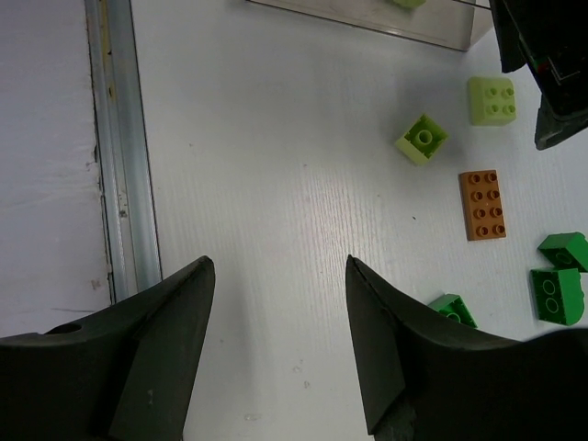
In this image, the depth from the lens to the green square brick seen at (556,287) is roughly 0.31 metres.
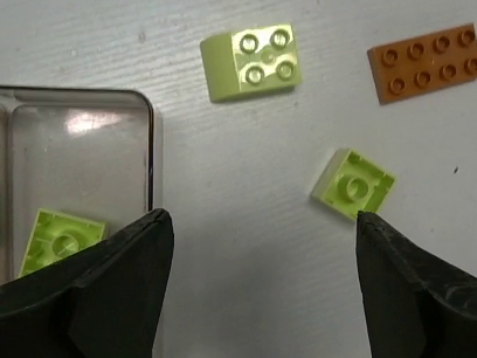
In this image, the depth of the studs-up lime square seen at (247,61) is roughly 0.23 metres.
